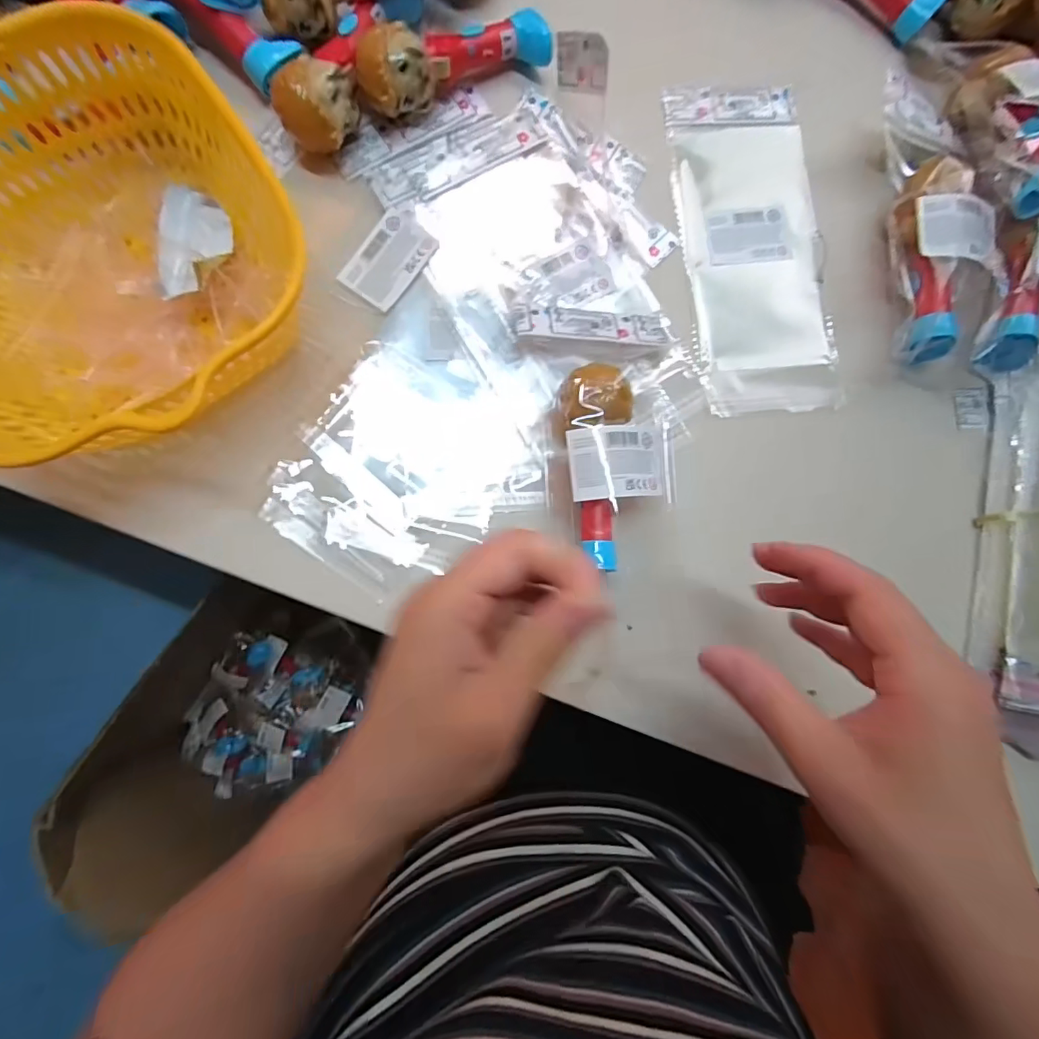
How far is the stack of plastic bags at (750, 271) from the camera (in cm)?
35.5
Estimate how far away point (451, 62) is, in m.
0.309
